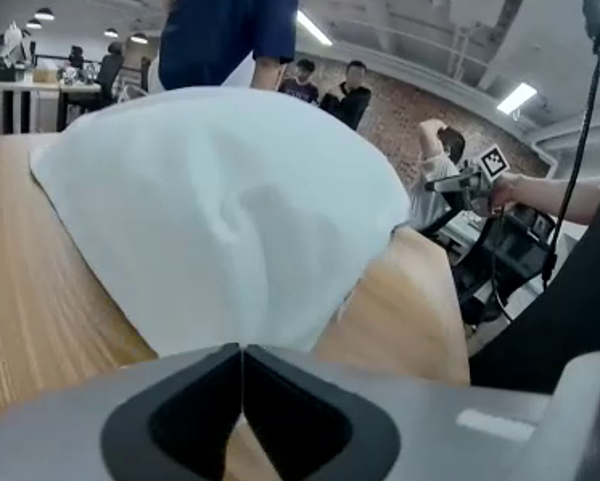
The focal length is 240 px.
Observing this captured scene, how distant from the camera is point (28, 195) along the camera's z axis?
17.3 centimetres

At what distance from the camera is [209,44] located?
66.9cm

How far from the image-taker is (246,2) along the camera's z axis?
23.47 inches

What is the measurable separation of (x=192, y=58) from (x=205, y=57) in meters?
0.051

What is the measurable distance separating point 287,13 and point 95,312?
0.962 meters

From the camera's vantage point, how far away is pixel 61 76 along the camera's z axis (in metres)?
0.912

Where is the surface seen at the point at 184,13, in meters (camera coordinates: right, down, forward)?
(-0.376, -0.842, 0.609)

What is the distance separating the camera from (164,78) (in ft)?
2.382

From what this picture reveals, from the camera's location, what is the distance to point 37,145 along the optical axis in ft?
0.847

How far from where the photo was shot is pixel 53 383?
86mm

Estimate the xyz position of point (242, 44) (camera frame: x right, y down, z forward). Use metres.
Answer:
(-0.175, -0.710, 0.705)

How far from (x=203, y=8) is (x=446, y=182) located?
948 millimetres

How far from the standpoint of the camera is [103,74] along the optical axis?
2087 mm

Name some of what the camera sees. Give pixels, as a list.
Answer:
- cloth [224, 224]

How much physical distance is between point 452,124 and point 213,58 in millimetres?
4975
